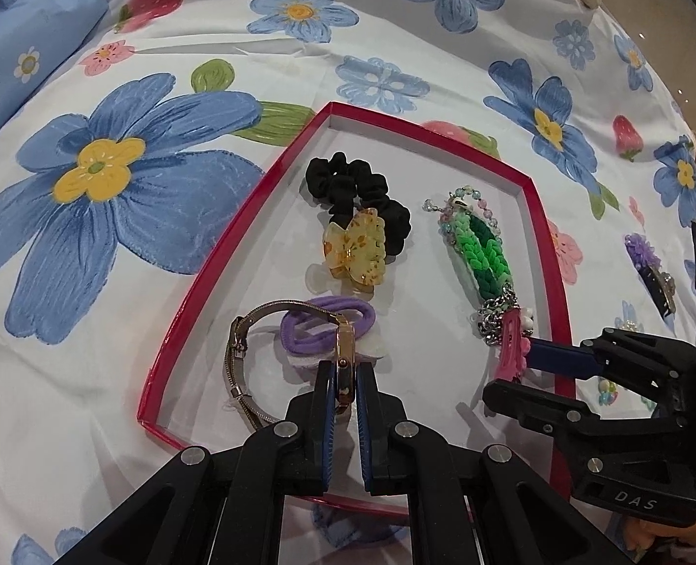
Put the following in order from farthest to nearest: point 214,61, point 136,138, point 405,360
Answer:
point 214,61, point 136,138, point 405,360

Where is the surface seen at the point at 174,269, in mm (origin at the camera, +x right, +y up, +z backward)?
(-92, 8, -142)

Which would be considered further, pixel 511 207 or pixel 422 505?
pixel 511 207

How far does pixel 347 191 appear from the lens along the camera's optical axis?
19.0 centimetres

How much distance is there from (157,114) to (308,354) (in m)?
0.245

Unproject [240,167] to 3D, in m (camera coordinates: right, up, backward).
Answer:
(-0.074, 0.080, -0.190)

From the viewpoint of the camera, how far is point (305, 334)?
0.469 feet

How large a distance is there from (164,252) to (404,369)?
145mm

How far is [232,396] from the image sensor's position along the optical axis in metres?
0.124

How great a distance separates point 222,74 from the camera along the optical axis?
24.4cm

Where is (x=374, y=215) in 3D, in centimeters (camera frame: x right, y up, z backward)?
(1.4, 3.6, -15.8)

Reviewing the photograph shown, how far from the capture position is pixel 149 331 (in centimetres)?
12.3

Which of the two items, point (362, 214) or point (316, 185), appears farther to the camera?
point (316, 185)

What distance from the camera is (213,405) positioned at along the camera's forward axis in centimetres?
12.0

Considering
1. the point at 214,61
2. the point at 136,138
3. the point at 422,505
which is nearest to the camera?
the point at 422,505

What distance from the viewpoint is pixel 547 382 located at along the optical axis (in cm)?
15.7

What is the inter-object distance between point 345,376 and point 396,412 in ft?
0.103

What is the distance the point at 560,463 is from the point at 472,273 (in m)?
0.135

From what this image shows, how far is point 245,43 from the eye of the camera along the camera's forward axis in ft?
0.857

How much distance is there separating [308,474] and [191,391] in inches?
3.24

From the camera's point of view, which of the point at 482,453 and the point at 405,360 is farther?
the point at 405,360

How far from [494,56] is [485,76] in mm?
44

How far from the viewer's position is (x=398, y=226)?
0.606 ft
